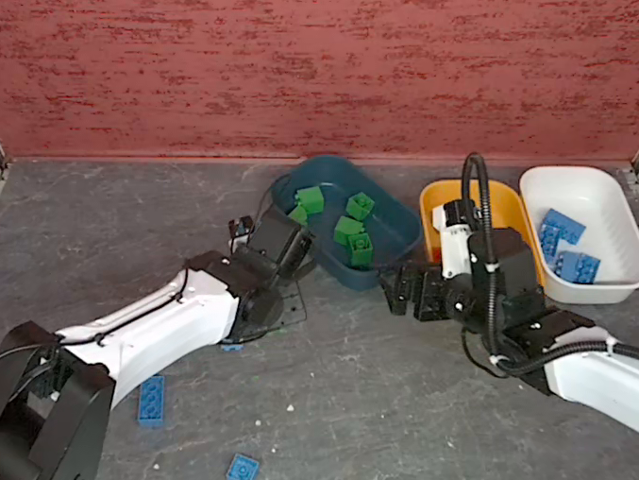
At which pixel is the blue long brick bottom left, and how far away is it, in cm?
(243, 470), 87.5 cm
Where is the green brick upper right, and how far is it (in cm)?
(348, 231), 110.6 cm
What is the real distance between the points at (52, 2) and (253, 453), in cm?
71.6
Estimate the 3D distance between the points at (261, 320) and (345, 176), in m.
0.49
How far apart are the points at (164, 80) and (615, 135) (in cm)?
80.3
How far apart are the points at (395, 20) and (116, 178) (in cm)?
55.3
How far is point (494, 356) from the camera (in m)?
0.68
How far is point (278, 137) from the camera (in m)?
1.23
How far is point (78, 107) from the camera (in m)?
1.18
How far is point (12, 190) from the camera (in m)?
1.21
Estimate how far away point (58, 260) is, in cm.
110.8
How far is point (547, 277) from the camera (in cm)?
100.7
